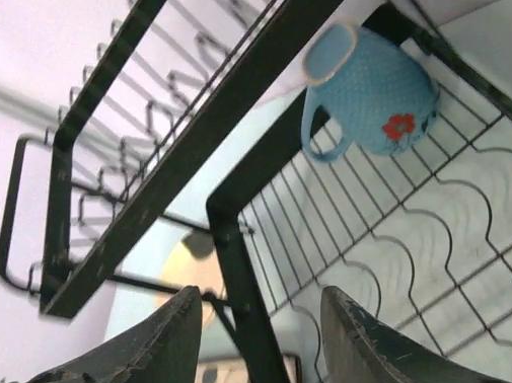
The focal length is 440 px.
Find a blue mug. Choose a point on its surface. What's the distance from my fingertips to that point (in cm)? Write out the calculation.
Where the fingertips would meet: at (258, 295), depth ≈ 14.9 cm
Blue mug: at (372, 87), depth ≈ 33.7 cm
Ahead = object depth − fingertip depth = 33.7 − 14.9 = 18.8 cm
Right of the fingertips ≈ 8.7 cm
Down from the fingertips ≈ -13.8 cm
Total distance = √(ahead² + right² + down²) = √(18.8² + 8.7² + (-13.8)²) = 24.9 cm
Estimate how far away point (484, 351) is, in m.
0.289
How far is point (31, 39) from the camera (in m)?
0.563
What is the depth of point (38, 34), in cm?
55.1
